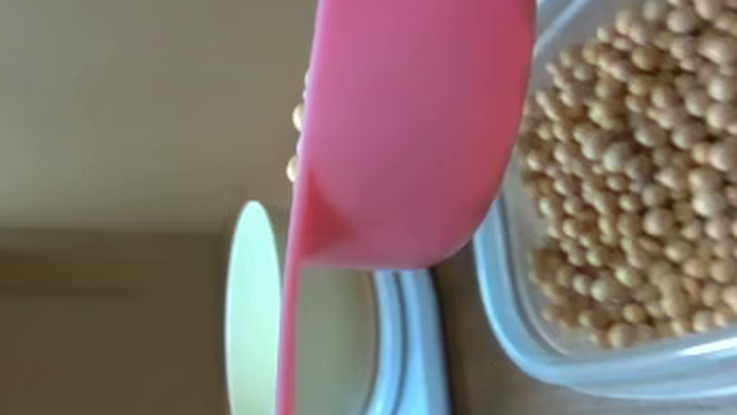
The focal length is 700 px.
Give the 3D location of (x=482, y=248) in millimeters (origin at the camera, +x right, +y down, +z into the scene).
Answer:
(36, 14, 234)

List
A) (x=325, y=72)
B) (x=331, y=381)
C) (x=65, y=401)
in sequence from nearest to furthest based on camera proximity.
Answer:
(x=325, y=72) < (x=331, y=381) < (x=65, y=401)

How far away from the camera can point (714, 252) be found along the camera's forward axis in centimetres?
18.0

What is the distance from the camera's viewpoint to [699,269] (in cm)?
18.1

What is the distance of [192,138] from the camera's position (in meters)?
0.891

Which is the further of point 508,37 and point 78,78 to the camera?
point 78,78

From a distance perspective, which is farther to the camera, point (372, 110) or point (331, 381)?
point (331, 381)

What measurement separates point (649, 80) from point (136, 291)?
1.080m

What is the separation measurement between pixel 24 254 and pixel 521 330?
107.5 centimetres

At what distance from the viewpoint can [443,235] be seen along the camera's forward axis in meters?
0.117

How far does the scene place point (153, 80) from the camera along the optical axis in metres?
0.762

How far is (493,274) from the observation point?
229 mm

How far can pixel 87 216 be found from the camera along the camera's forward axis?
107.2 cm

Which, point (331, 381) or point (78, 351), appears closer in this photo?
point (331, 381)

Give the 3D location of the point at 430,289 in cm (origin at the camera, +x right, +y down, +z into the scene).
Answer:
(3.5, 4.8, 41.3)

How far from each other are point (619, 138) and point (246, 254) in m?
0.336

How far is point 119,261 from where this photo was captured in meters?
1.156

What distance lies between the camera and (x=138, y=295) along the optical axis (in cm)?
115.4

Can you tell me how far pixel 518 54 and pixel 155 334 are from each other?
112.8 centimetres

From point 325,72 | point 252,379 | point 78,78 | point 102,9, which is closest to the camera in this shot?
point 325,72

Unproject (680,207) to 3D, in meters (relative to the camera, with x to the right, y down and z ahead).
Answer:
(0.079, 0.001, 0.190)
